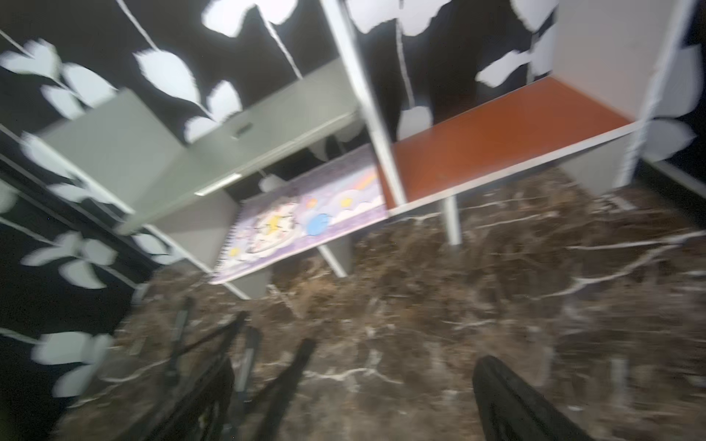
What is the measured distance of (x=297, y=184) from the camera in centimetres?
45.8

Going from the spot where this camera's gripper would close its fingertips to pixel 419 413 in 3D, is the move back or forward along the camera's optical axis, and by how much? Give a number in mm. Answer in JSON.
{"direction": "forward", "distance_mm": 180}

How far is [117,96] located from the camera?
336 millimetres

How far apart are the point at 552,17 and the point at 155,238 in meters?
1.042

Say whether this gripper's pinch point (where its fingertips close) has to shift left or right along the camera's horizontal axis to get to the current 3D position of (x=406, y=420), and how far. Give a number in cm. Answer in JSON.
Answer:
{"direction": "right", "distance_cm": 6.2}

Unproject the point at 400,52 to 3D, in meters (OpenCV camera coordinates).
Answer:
(0.090, -0.285, 0.435)

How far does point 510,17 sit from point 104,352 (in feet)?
3.583

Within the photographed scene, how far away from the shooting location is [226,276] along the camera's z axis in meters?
0.368

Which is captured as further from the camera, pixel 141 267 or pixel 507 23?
pixel 141 267

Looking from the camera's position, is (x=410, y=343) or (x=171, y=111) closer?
(x=410, y=343)

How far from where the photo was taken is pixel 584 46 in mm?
282

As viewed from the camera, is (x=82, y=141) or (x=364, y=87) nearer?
(x=364, y=87)

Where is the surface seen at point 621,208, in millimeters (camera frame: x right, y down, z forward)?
(354, -22, 320)

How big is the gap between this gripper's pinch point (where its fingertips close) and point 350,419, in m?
0.264

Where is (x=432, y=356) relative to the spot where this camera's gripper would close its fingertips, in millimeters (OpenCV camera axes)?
(102, 99, 209)

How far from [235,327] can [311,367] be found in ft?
0.654

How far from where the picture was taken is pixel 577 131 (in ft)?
0.893

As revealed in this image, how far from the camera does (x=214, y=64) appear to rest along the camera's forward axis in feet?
1.464

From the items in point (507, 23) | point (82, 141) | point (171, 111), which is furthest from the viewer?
point (171, 111)

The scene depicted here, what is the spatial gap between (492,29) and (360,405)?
1.875 feet

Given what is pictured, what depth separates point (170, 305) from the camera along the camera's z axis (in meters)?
0.630

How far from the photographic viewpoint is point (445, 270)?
37.0 centimetres

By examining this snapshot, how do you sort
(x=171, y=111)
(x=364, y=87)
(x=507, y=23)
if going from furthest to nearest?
(x=171, y=111), (x=507, y=23), (x=364, y=87)

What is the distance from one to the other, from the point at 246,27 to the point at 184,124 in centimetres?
23.1

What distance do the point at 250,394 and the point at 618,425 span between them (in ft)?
1.384

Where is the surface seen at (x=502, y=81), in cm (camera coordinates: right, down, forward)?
(28.7, -25.6, 46.5)

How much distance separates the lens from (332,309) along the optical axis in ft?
1.347
